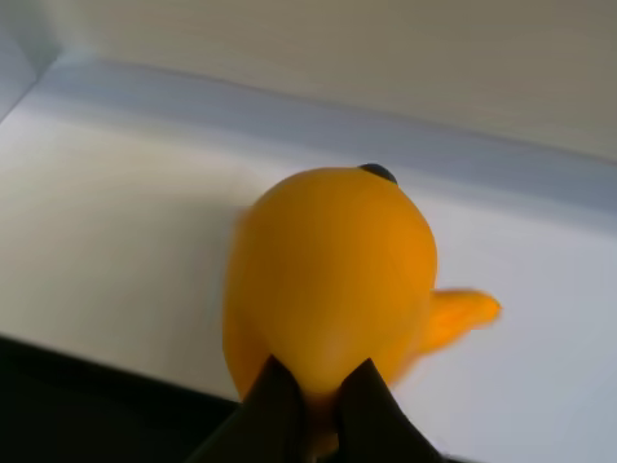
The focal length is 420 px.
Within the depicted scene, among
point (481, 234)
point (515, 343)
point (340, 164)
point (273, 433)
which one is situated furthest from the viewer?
point (340, 164)

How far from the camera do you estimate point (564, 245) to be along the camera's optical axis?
240 mm

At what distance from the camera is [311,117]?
0.282m

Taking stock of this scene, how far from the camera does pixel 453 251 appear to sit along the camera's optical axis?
9.20 inches

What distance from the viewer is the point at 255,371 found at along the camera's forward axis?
88mm

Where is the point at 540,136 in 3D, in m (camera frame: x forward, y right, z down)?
(0.271, 0.148, -0.061)

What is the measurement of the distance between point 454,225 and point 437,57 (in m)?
0.096

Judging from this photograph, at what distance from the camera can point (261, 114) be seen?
0.282 m

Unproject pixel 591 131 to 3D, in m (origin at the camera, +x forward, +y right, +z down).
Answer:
(0.259, 0.172, -0.061)

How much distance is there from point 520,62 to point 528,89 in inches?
0.79

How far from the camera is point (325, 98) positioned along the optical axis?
11.28 inches

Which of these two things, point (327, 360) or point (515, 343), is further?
point (515, 343)

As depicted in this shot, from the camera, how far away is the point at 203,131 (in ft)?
0.891

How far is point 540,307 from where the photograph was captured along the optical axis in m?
0.219

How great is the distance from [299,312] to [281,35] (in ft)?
0.712

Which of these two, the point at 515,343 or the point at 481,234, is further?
the point at 481,234

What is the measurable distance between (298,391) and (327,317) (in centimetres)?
1.5
